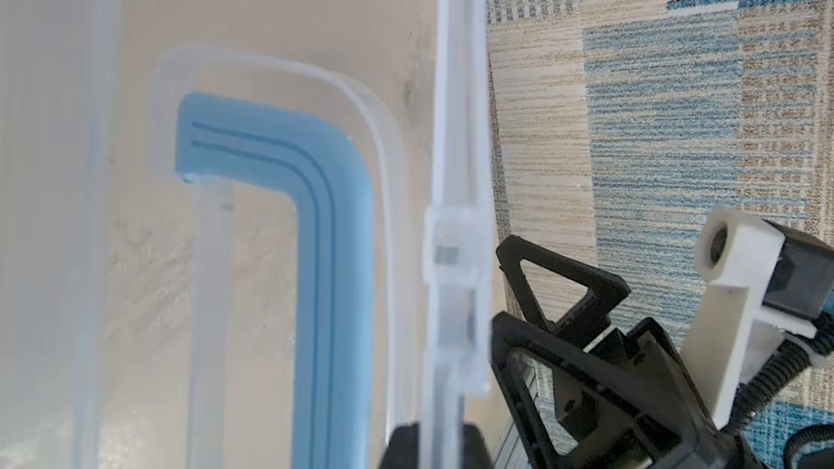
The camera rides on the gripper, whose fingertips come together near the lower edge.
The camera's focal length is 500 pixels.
**Question:** From the wrist camera view, how far is the blue handle at [329, 240] from the fingertips in inches?
**Answer:** about 1.9 in

